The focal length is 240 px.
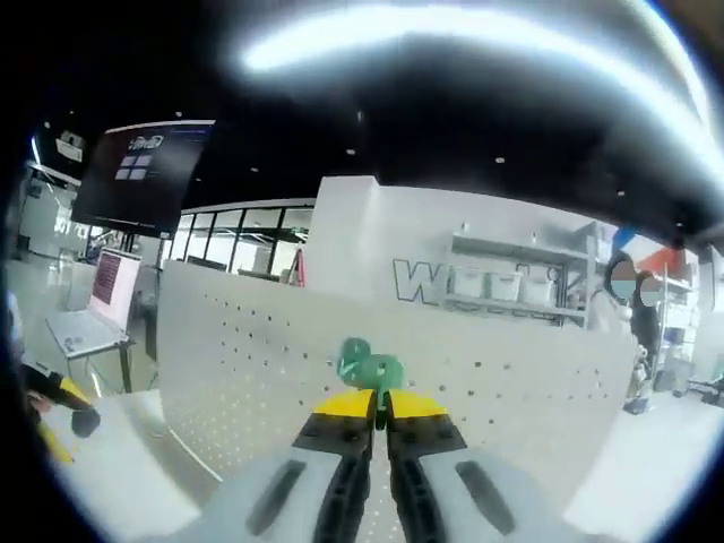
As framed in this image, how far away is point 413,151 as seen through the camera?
7.346 ft

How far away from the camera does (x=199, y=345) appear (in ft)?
0.86

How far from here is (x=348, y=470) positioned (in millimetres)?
50

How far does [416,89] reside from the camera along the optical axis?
1492 millimetres

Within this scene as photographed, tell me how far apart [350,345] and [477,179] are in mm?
2739

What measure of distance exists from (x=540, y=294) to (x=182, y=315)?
7.586 ft

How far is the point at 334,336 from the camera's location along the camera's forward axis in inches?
8.27

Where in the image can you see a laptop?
[85,328]

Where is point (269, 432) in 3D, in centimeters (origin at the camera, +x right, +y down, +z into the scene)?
(-12.3, 18.1, 21.6)

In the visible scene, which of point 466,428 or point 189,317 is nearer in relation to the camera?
point 466,428

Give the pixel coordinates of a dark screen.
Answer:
[147, 170]

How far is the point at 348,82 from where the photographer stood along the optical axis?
1.51 meters

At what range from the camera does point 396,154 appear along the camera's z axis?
2.34 meters

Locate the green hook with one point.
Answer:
(368, 364)

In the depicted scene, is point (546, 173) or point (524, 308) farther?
point (546, 173)

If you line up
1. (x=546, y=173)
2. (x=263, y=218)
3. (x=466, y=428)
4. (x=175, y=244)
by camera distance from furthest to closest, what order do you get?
(x=175, y=244) > (x=263, y=218) > (x=546, y=173) > (x=466, y=428)

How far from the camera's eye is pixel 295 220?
12.519 ft

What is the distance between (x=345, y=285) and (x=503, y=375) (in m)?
2.55

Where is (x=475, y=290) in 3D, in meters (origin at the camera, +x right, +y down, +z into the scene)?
(0.853, 0.109, 1.920)

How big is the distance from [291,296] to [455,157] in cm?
249.7

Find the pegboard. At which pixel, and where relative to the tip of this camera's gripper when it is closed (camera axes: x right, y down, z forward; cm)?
[509, 385], offset (10.2, 3.6, 3.7)
